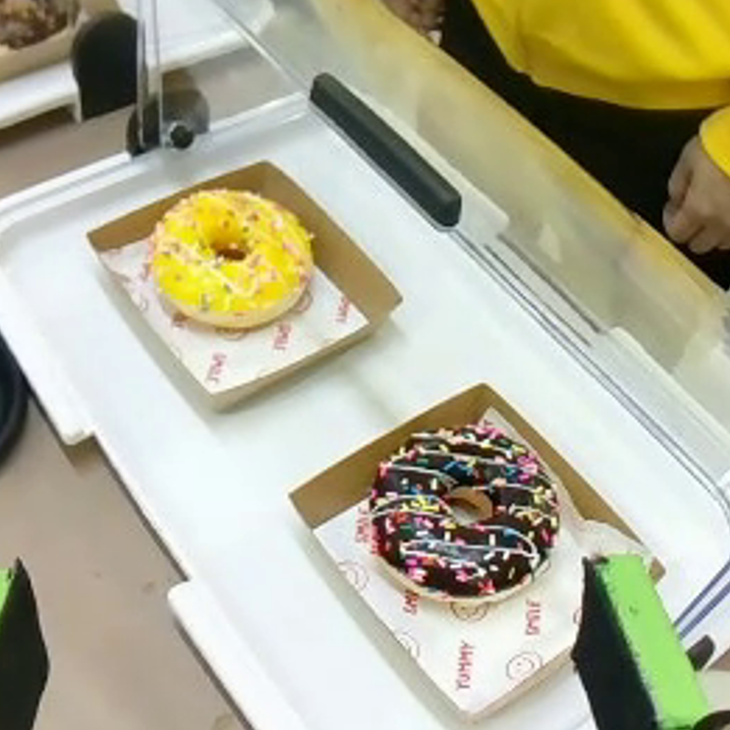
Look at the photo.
Going by the photo, to move the chocolate donut located at (20, 6) to where the yellow donut located at (233, 255) is, would you go right or left? right
Toward the box located at (351, 297): must the yellow donut located at (233, 255) shift left or right in the frame? right
Hey, can you tell me if the yellow donut located at (233, 255) is wider than 18 cm? Yes or no? no
